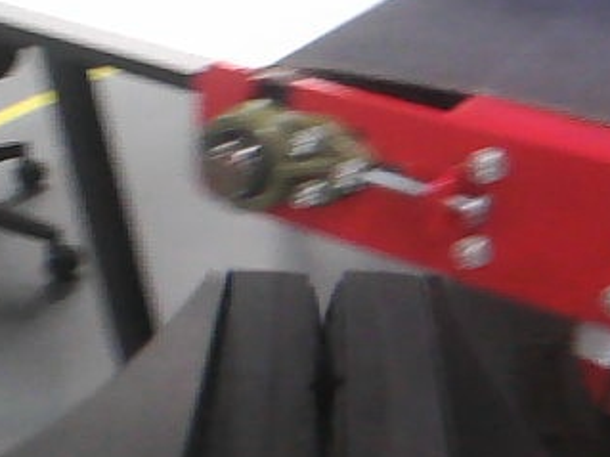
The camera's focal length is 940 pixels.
* **the spot at pixel (532, 251) z distance from camera:** 51.4 cm.
* **camera-to-spot at pixel (35, 262) distance:** 209.0 cm.
* **the spot at pixel (94, 450) range from camera:** 8.1 cm.
* **the spot at pixel (318, 207) distance from viewpoint:** 55.5 cm.
* **the spot at pixel (419, 186)/the spot at pixel (473, 21) farther from lens:** The spot at pixel (473, 21).
* **3D distance between the spot at pixel (419, 186) and the spot at pixel (35, 262):** 169.8 cm.
* **lens-to-spot at pixel (291, 79) distance:** 57.2 cm.
